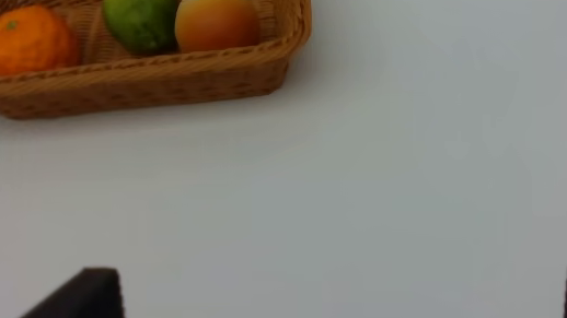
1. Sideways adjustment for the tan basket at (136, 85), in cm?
left by 13.6
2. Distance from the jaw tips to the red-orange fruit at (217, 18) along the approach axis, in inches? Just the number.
16.4
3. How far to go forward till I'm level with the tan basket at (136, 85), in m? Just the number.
0.391
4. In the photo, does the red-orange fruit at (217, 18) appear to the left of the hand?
yes
